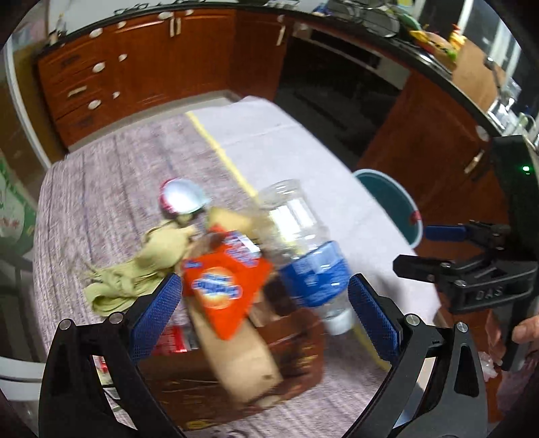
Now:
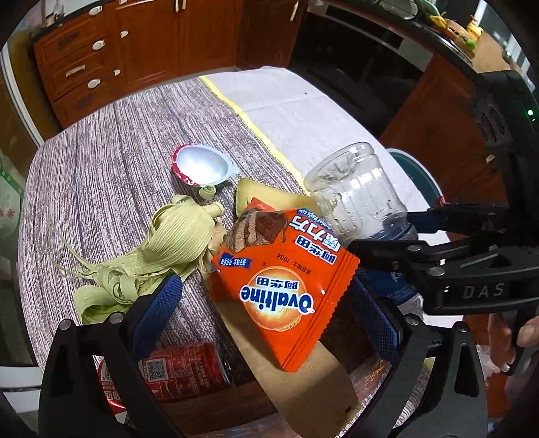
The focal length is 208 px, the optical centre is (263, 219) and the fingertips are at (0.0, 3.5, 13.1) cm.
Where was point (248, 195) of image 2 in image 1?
[217, 219]
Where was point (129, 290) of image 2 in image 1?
[128, 287]
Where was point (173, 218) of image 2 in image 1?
[158, 237]
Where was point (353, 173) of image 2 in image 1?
[283, 203]
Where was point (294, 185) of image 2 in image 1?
[254, 210]
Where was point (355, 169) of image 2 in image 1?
[284, 200]
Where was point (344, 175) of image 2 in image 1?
[274, 206]
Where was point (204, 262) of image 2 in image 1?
[181, 268]
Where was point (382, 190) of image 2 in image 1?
[306, 215]
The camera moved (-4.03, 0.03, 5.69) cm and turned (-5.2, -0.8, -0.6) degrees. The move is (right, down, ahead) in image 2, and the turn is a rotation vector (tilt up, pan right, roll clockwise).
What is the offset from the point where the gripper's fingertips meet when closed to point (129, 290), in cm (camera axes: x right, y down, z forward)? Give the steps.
Same point in image 1: (128, 287)
Lens distortion: too large to triangulate
Depth by eye ≈ 11.5 cm
Right of the camera ≈ -9.2 cm
Down from the camera ≈ 4.9 cm
From the fingertips = (right, down, depth) − fingertips = (-9.2, 4.9, 11.5) − (0.0, 3.5, 13.1) = (-9.2, 1.4, -1.6) cm
Would the fingertips close on that exact spot? no
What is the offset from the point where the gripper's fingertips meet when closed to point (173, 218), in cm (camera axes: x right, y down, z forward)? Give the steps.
Same point in image 1: (158, 237)
Lens distortion: too large to triangulate
Depth by eye ≈ 12.7 cm
Right of the camera ≈ -5.9 cm
Down from the camera ≈ 0.0 cm
From the fingertips = (right, down, depth) − fingertips = (-5.9, 0.0, 12.7) − (0.0, 3.5, 13.1) = (-5.9, -3.5, -0.4) cm
Would the fingertips close on that exact spot? no
